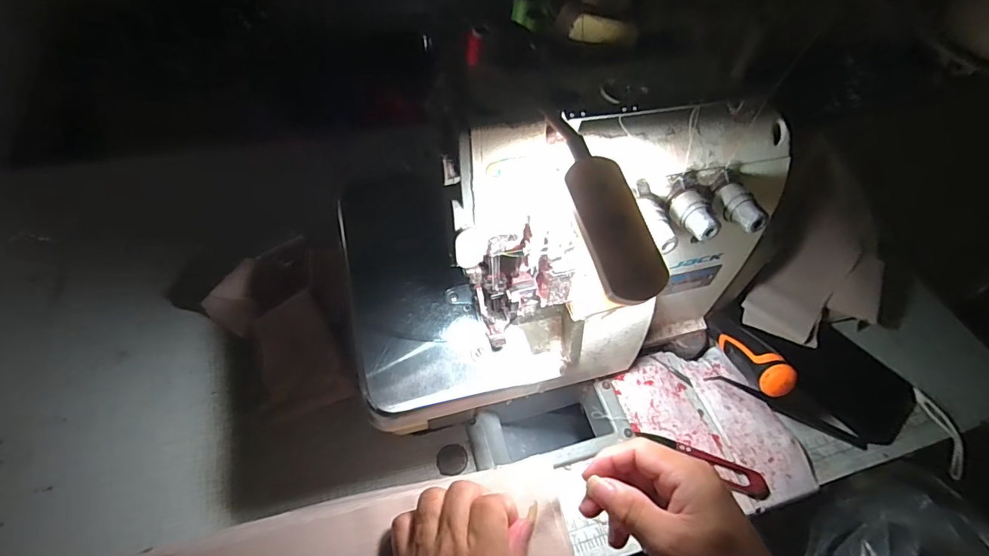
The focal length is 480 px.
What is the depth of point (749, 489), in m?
0.389
